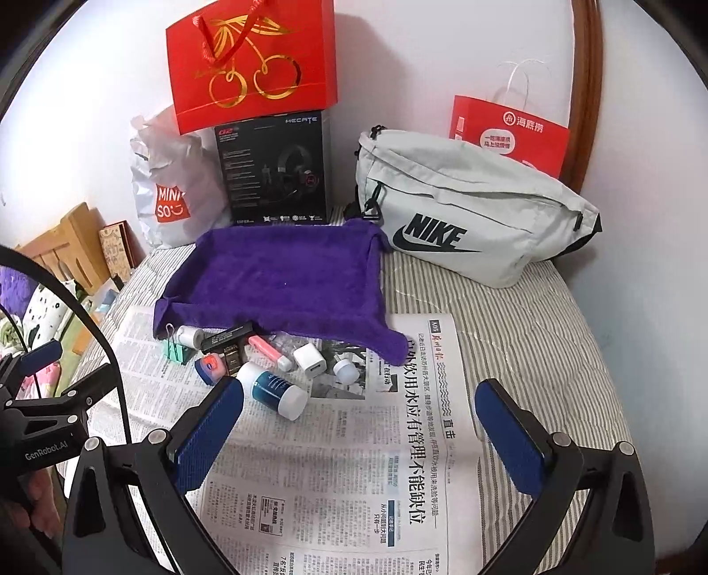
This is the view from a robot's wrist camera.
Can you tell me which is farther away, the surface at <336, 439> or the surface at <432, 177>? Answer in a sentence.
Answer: The more distant is the surface at <432, 177>.
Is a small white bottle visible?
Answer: Yes.
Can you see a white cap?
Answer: Yes.
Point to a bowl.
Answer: I can't answer that: there isn't a bowl in the photo.
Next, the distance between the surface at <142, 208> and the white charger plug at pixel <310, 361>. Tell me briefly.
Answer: ~51cm
